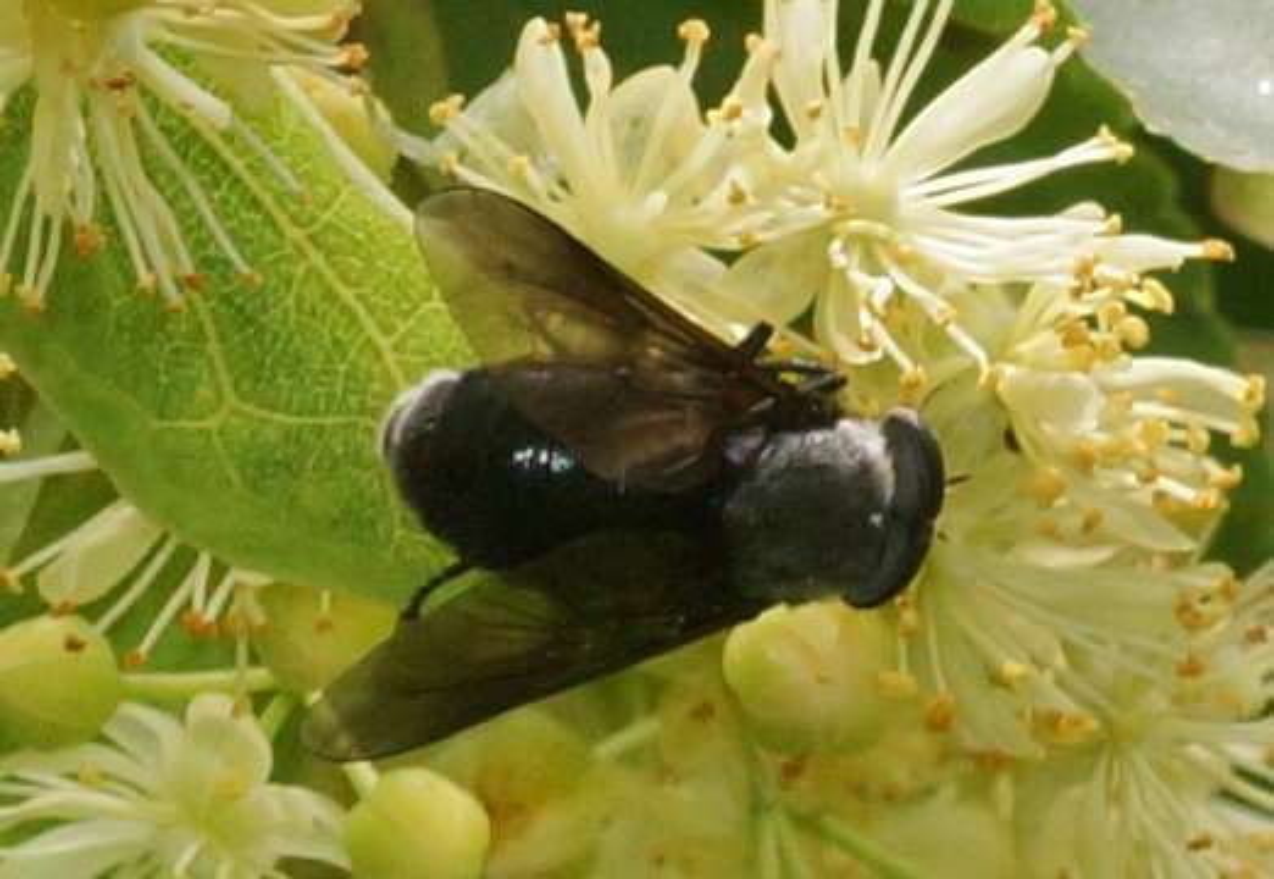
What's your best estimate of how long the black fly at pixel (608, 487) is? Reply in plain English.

Estimated 1.7 centimetres.

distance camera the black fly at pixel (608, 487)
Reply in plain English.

It's 12.8 centimetres away.

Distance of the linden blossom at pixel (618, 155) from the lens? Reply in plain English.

Maybe 13.5 centimetres.

